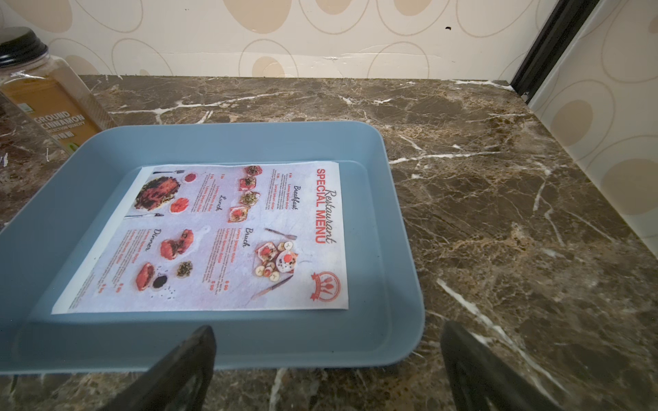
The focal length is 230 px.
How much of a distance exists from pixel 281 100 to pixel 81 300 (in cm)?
28.1

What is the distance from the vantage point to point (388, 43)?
364 mm

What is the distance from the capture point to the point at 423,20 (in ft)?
1.116

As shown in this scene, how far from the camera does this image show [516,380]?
6.4 centimetres

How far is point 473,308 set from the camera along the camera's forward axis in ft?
0.532

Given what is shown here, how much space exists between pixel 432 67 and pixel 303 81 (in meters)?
0.218

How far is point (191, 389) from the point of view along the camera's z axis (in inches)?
3.21

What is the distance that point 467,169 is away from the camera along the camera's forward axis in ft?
0.791

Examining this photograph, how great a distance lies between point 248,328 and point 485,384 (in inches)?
5.25

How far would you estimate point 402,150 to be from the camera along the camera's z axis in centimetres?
26.0

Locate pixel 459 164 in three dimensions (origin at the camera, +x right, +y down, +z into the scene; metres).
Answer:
(0.141, -0.039, 0.246)

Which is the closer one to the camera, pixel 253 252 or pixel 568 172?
pixel 253 252

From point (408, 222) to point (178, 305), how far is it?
189mm

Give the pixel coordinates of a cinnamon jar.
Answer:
(46, 96)

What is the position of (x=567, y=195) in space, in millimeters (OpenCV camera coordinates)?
(230, -8, 220)

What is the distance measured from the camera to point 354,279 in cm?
17.2

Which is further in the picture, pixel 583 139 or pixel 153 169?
pixel 583 139

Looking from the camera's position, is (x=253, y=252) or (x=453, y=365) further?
(x=253, y=252)

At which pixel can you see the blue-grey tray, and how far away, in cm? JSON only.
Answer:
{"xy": [249, 142], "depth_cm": 23.1}
